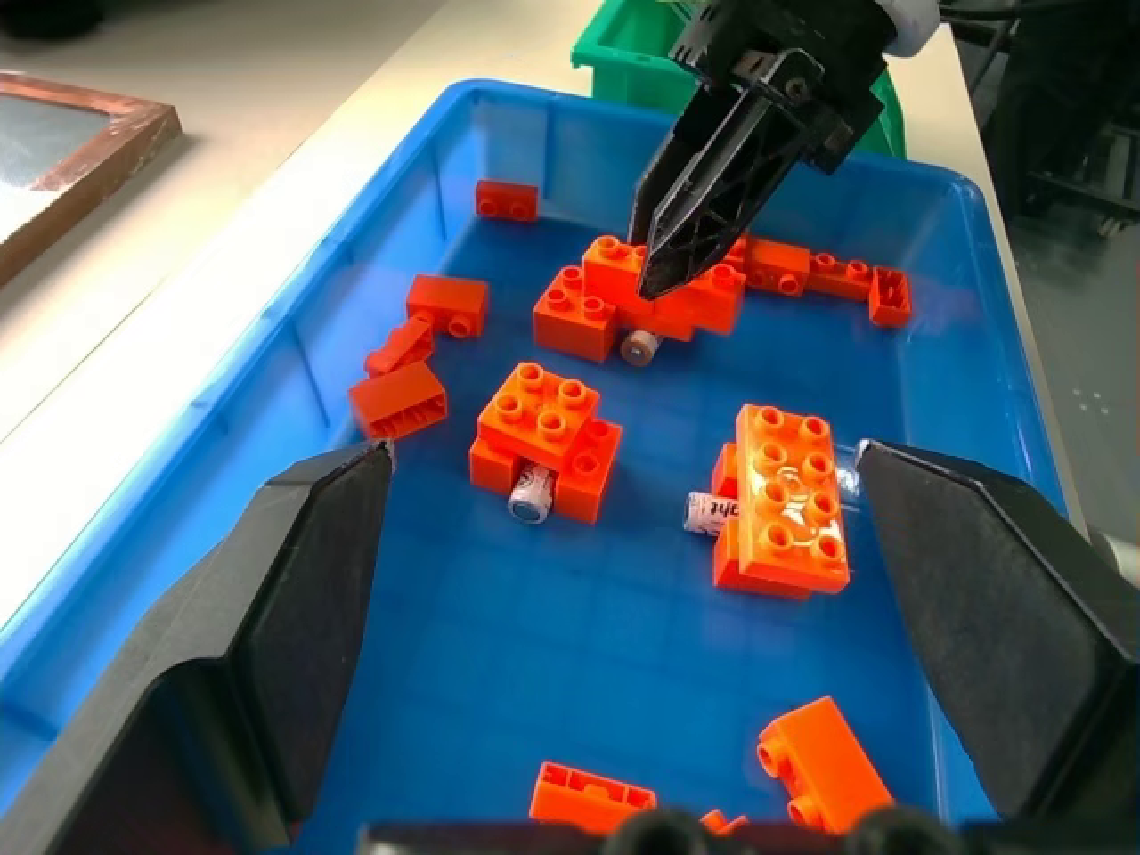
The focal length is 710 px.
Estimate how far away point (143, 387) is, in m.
0.256
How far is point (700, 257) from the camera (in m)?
0.229
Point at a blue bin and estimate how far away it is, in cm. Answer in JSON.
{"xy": [567, 642], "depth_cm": 20.7}
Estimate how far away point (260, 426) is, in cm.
20.1
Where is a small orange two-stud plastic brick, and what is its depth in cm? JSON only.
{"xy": [809, 749], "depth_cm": 17.5}
